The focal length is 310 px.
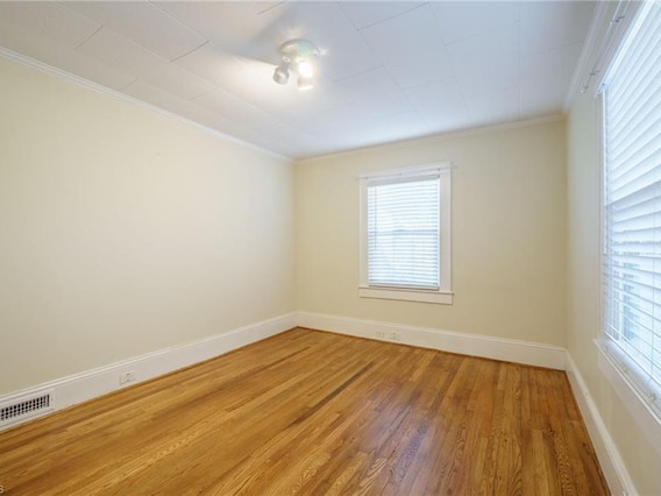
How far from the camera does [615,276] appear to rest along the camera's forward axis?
1679mm

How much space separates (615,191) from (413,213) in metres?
2.38

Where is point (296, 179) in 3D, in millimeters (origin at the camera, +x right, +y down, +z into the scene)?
(-537, -1067, 4893)

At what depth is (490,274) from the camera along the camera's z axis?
3540 mm

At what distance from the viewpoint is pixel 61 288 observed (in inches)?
93.8

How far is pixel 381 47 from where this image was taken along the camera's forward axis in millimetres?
2076

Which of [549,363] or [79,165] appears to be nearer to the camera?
[79,165]

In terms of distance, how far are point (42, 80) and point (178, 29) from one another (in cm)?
125

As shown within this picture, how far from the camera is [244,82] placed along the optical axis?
2.51m

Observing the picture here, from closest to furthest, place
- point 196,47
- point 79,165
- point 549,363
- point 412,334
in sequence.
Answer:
1. point 196,47
2. point 79,165
3. point 549,363
4. point 412,334

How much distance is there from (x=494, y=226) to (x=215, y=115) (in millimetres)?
3206

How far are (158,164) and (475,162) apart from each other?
3.39 metres

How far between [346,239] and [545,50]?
294cm

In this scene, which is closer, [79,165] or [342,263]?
[79,165]

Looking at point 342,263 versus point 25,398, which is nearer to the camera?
point 25,398

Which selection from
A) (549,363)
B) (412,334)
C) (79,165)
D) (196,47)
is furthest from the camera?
(412,334)

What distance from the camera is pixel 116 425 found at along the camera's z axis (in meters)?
2.18

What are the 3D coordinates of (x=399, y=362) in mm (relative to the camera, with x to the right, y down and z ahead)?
(752, 1243, 3403)

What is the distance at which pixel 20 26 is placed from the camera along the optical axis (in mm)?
1874

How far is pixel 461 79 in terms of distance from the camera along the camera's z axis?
2.49m

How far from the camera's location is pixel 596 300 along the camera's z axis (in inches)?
78.9

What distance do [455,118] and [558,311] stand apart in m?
2.23

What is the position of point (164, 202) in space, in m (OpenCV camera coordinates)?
(-1.65, -0.46, 3.09)
